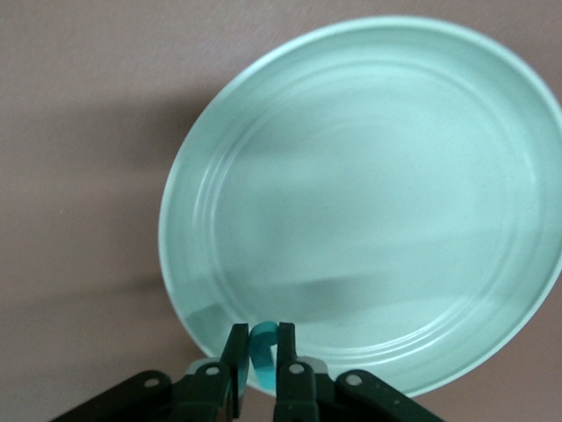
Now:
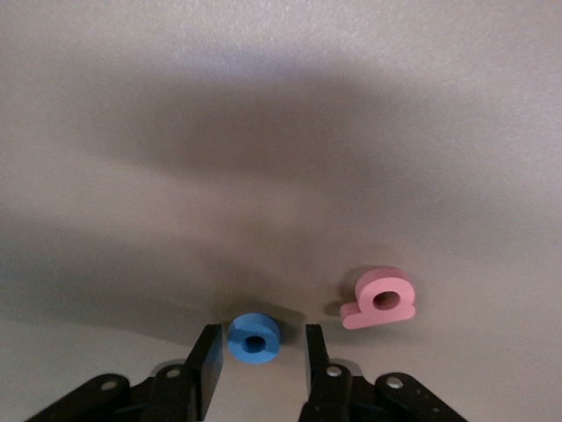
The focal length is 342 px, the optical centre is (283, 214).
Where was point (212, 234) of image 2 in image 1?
out of view
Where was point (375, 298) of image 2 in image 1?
out of view
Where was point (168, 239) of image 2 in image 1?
out of view
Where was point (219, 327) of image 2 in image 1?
on the gripper
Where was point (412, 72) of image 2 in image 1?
out of view
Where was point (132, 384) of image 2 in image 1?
on the gripper
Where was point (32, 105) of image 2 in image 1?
out of view
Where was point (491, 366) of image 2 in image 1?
out of view
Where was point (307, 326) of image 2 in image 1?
on the gripper
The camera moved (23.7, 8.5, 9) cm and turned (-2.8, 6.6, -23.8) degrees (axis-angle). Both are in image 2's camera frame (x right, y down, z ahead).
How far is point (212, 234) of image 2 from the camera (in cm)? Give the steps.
In image 1: out of view, so can't triangulate
Depth: about 14.0 cm
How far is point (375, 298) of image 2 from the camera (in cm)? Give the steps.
In image 1: out of view, so can't triangulate
Depth: about 15.5 cm
